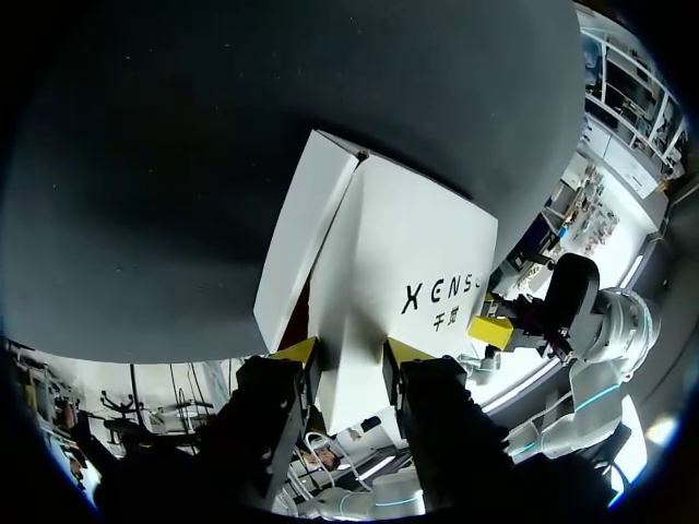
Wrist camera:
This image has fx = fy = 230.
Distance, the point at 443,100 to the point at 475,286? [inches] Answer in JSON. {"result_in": 7}
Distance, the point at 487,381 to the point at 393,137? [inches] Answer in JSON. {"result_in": 58}
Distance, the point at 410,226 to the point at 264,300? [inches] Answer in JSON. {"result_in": 4}
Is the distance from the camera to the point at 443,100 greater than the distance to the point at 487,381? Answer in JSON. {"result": false}
